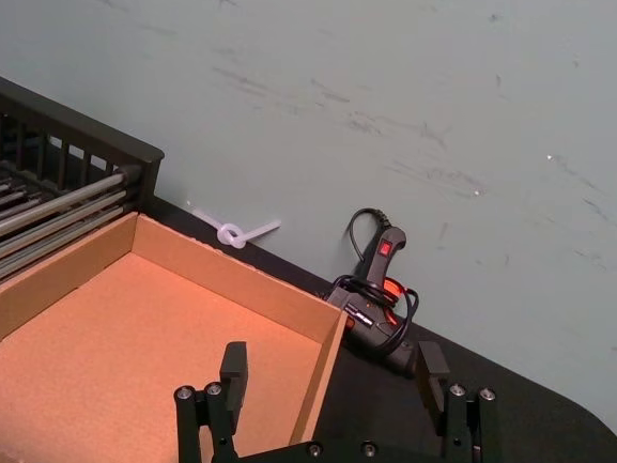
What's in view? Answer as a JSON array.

["open cardboard box", "black rack with metal rods", "black handheld device with a coiled cord", "white looped plastic item", "black gripper fingers", "black table", "grey wall"]

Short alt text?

Gripper over a table with an open box and a corded device

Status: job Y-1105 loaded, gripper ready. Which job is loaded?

The loaded job is Y-1105.

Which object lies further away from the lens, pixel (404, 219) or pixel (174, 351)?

Pixel (404, 219).

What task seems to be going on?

The gripper seems to be approaching the black corded device beside the box, perhaps to pick it up.

